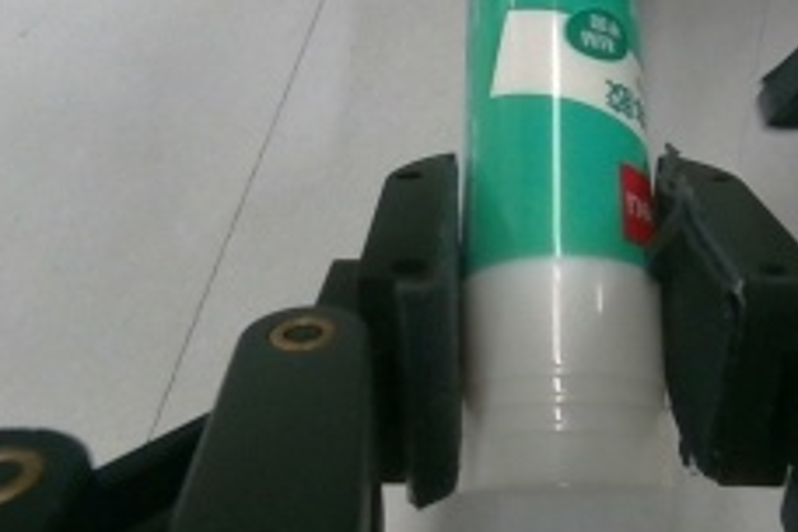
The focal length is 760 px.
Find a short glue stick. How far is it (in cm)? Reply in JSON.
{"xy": [561, 369], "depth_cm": 7.8}
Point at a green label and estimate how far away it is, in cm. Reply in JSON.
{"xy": [558, 145], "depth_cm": 8.5}
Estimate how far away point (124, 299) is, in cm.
13.7
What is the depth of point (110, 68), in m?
0.150
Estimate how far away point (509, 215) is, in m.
0.084
